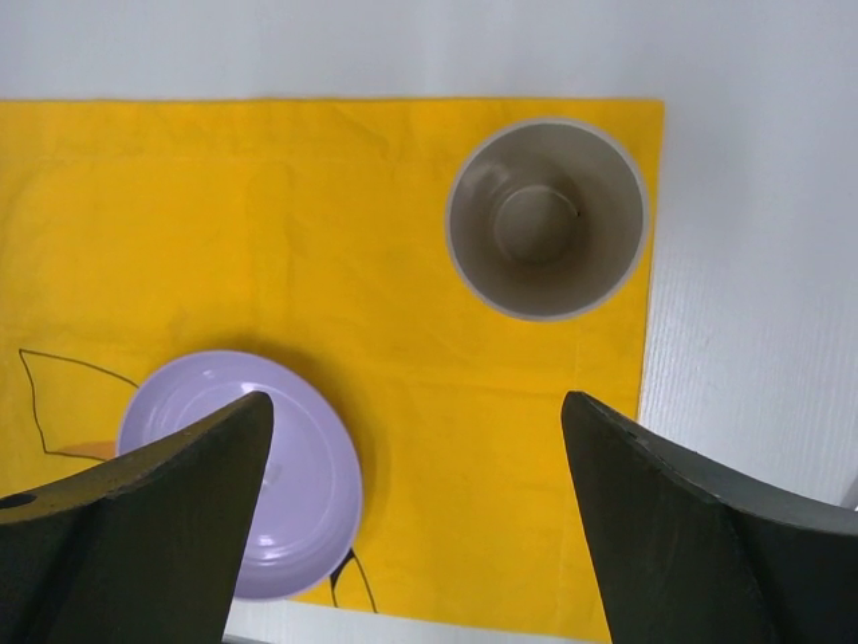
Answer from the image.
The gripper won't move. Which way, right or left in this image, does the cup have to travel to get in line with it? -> left
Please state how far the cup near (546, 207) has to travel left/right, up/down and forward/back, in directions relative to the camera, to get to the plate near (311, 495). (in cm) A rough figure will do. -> left by 17, then down by 21, then forward by 6
